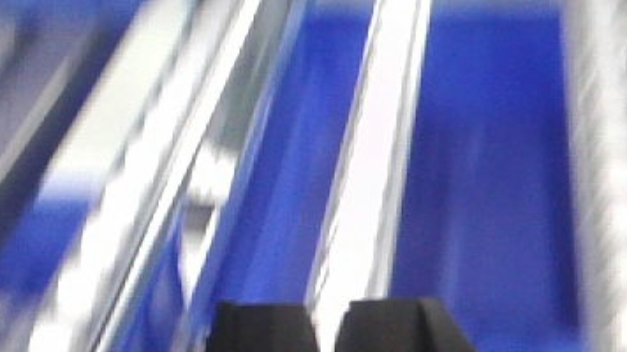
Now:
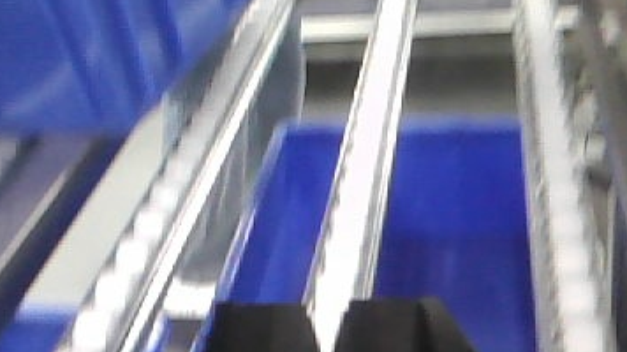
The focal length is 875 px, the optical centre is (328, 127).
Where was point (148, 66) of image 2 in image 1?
out of view
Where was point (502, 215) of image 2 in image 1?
[536, 96]
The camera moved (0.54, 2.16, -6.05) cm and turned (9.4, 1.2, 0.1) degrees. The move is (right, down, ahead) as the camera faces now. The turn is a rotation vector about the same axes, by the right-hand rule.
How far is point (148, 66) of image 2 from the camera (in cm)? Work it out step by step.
In image 1: out of view, so can't triangulate
Depth ≈ 69.6 cm
